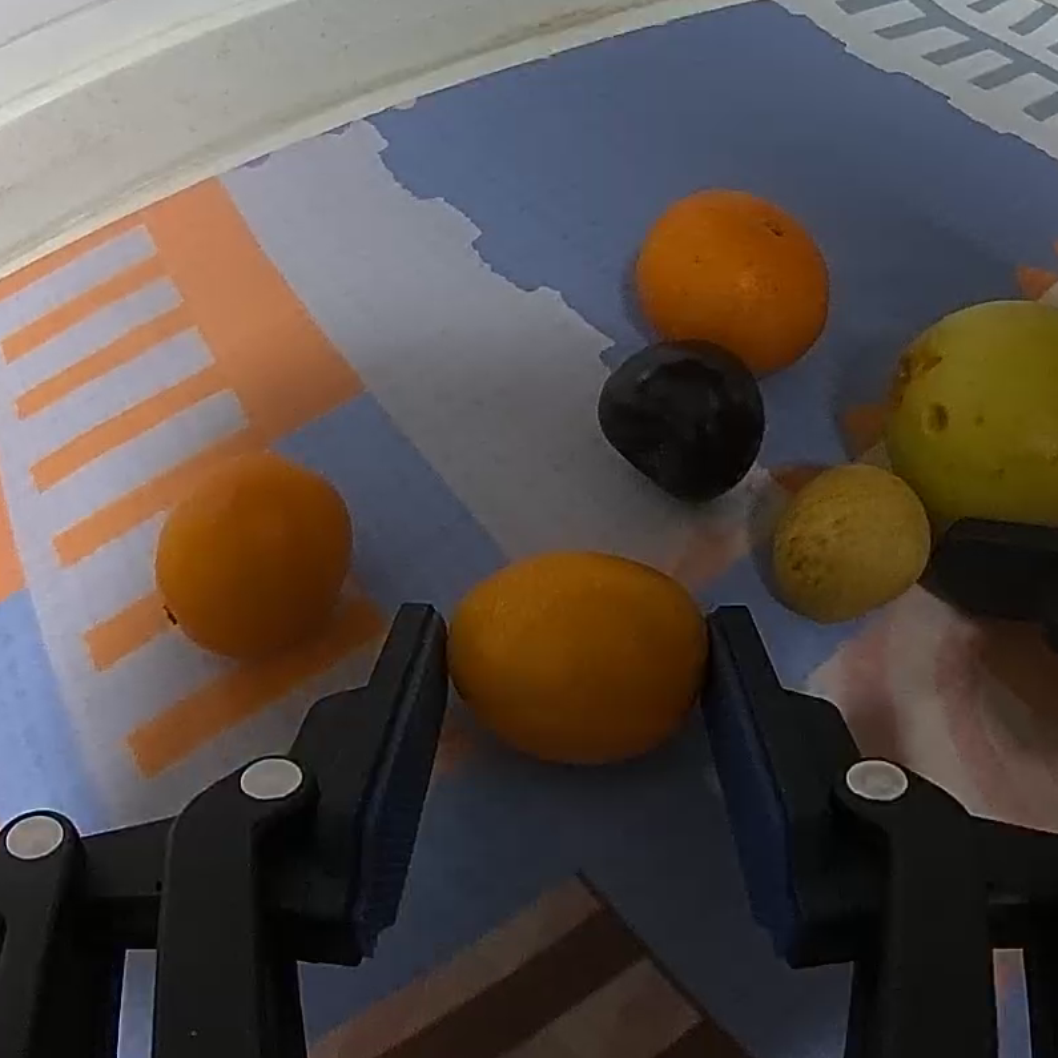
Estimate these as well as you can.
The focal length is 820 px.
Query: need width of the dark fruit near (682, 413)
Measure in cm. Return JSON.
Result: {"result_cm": 2.9}
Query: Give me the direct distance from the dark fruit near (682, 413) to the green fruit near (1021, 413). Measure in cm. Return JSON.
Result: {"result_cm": 5.7}
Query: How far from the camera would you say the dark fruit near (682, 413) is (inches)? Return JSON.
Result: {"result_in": 5.5}
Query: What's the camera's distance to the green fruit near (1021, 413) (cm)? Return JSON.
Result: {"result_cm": 11.4}
